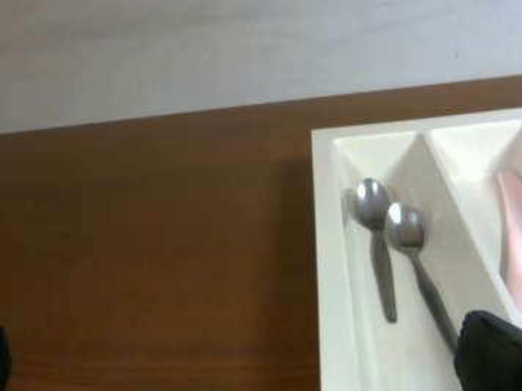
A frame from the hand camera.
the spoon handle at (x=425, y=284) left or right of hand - right
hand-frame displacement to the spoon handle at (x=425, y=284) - right: 12.6 cm / down: 13.5 cm / forward: 18.0 cm
